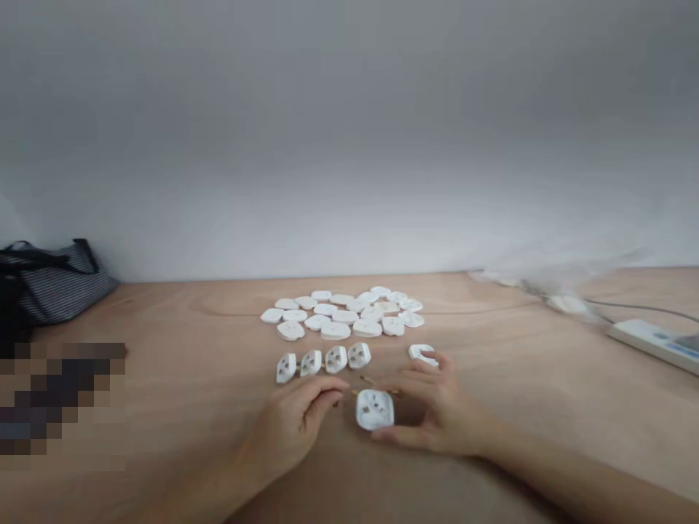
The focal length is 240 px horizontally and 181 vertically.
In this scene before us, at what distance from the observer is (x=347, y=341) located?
0.39m

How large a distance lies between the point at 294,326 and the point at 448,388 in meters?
0.27

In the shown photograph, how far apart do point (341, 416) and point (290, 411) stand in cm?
9.1

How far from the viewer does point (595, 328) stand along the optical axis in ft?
1.45

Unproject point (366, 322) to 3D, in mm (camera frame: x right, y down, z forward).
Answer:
(29, 146, 433)

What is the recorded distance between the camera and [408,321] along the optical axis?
0.45 meters

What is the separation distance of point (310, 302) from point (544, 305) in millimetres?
495

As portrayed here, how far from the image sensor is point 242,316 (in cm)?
46.2

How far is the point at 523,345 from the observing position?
0.39 meters

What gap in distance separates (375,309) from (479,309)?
21.4 cm

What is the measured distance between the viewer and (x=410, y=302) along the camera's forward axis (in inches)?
20.45

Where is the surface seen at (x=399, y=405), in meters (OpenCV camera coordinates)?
(0.059, 0.227, 0.281)

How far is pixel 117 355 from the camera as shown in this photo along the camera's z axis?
1.214ft

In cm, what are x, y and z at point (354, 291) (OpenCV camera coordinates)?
(1.0, 9.4, 56.0)

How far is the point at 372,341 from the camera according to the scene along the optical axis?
395 millimetres

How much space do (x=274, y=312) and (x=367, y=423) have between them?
30.0 centimetres

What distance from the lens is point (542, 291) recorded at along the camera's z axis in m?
0.58
